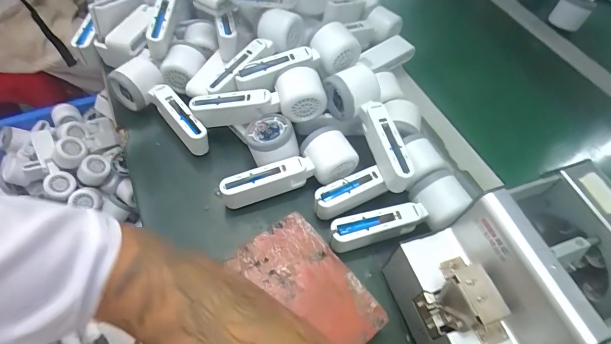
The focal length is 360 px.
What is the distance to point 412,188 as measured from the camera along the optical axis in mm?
426

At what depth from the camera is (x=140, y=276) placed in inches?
9.78

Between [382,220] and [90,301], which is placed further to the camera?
[382,220]

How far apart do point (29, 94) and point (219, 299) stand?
111.3cm

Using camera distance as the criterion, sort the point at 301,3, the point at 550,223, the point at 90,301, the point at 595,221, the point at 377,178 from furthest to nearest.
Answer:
the point at 301,3, the point at 377,178, the point at 550,223, the point at 595,221, the point at 90,301

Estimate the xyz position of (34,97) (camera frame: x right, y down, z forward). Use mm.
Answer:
(-782, -215, 1043)

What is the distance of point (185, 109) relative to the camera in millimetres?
467

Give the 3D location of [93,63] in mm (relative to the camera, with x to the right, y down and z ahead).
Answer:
(-329, -168, 562)

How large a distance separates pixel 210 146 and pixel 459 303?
0.338m

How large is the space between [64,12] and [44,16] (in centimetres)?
7.0

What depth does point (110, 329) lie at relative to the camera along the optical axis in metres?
0.488

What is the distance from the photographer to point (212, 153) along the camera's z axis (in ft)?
1.559

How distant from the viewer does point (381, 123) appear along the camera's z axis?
1.359ft

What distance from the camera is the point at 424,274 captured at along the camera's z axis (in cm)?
34.2

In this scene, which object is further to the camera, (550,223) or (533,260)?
(550,223)

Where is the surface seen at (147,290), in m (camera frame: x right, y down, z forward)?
(-0.106, 0.080, 0.244)

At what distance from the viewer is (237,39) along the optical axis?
0.484m

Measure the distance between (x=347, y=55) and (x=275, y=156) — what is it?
6.48 inches

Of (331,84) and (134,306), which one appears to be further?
(331,84)

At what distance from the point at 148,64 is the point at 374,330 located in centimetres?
42.9

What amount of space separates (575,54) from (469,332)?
0.595 meters

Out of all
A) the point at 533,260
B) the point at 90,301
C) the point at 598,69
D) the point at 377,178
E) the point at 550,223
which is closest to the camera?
the point at 90,301

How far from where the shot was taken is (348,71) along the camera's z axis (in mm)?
451
